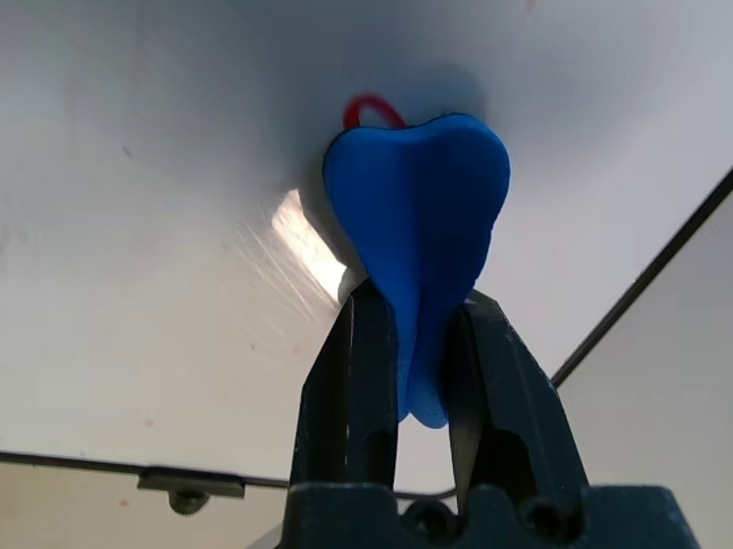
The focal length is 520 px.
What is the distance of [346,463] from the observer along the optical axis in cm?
7.4

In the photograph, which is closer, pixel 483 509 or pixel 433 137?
pixel 483 509

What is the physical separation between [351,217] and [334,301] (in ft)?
0.17

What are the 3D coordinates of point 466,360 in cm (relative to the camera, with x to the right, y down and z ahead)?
(1.9, 1.6, 9.6)

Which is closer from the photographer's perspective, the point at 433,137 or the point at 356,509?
the point at 356,509

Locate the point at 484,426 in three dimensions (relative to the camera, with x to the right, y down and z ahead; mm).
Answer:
(19, 24, 81)

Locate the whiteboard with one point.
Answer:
(162,299)

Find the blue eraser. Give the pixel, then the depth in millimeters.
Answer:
(420,204), 102 millimeters

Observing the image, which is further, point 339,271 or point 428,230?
point 339,271

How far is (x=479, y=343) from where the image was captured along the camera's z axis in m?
0.10

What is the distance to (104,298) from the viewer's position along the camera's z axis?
13.8 centimetres

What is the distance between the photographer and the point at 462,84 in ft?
0.38

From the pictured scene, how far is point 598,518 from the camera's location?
6.1 centimetres

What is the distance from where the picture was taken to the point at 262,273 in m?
0.14

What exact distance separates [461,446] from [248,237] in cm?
7.4

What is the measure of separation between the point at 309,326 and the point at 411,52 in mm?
84

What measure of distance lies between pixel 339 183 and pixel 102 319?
0.280ft

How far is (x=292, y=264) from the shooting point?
141 millimetres

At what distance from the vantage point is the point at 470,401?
90 mm
